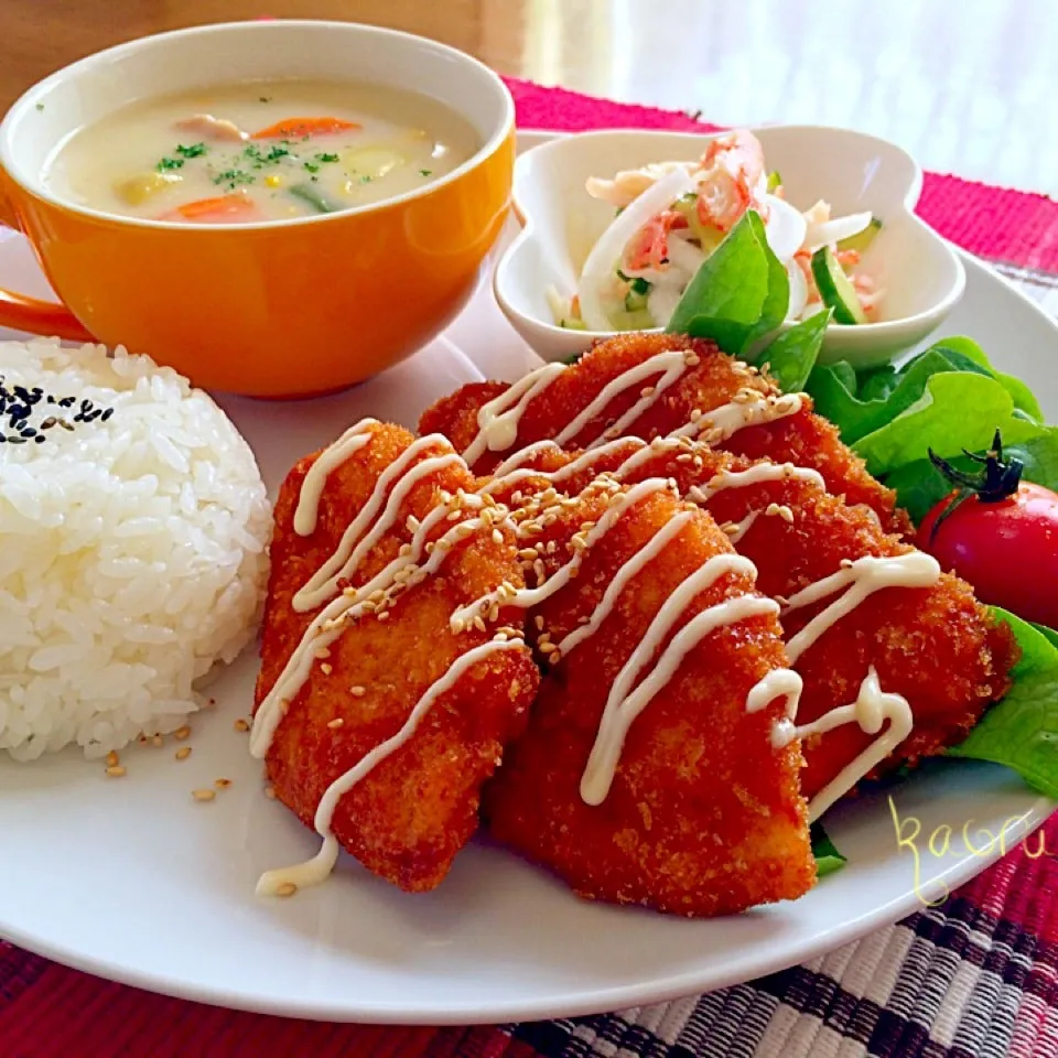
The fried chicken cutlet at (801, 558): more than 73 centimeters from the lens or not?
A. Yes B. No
B
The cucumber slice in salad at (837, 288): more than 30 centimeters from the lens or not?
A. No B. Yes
B
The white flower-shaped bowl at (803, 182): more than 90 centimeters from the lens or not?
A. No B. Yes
A
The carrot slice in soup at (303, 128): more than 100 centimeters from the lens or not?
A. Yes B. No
B
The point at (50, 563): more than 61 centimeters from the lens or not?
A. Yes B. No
B
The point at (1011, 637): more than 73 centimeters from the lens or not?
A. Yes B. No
B
